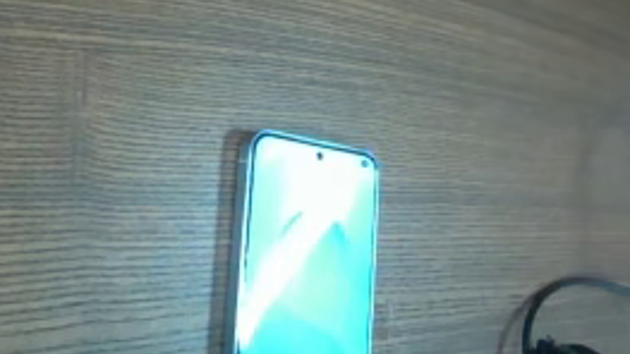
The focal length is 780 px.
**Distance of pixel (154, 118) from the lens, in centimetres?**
Approximately 25.8 centimetres.

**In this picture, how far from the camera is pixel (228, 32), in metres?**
It's roughly 0.284 metres from the lens.

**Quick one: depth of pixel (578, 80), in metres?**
Its depth is about 0.482 metres.

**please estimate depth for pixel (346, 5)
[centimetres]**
The depth is 33.3 centimetres.

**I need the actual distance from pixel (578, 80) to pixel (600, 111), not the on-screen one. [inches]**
Roughly 1.1 inches.

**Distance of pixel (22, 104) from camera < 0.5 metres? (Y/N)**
Y.

